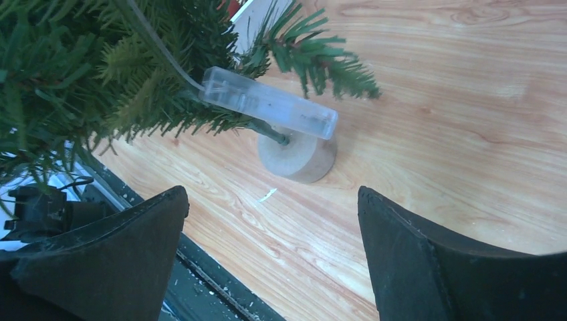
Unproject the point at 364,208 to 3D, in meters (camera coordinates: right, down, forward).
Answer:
(0.039, 0.023, 0.133)

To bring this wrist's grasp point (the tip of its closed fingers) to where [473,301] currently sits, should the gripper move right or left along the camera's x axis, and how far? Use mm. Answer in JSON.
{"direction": "right", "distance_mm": 45}

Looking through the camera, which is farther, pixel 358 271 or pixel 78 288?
pixel 358 271

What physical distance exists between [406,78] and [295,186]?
167mm

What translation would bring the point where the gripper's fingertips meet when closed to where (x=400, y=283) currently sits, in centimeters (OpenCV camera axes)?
(4.4, 2.2, -5.8)

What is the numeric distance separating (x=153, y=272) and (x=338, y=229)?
0.734 ft

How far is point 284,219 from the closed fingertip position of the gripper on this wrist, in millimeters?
199

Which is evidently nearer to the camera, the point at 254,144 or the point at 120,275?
the point at 120,275

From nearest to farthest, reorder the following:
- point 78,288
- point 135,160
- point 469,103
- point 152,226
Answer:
point 78,288, point 152,226, point 469,103, point 135,160

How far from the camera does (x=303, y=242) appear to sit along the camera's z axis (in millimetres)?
322

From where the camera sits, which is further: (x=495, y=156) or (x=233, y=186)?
(x=233, y=186)

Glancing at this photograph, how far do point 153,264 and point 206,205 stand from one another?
309 millimetres

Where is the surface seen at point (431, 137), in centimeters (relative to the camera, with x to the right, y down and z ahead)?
(14.4, -2.0, 27.2)

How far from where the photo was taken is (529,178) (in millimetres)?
228

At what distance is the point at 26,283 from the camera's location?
5.7 cm

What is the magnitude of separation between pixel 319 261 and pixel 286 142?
0.432ft

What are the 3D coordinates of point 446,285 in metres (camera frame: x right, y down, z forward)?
(0.038, 0.029, 0.065)

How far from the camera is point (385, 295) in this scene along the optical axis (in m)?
0.105

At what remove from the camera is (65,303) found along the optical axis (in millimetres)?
68

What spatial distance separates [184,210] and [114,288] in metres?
0.061

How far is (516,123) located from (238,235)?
31.3 centimetres

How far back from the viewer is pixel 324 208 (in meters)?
0.316

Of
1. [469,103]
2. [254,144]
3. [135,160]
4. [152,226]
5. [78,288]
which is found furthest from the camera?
[135,160]

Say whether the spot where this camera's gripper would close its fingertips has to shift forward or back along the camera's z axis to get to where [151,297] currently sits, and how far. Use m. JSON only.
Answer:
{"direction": "back", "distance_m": 0.040}

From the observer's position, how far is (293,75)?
1.226ft

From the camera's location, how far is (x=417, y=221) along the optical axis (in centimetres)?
9.4

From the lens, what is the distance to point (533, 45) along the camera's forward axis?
24.3 centimetres
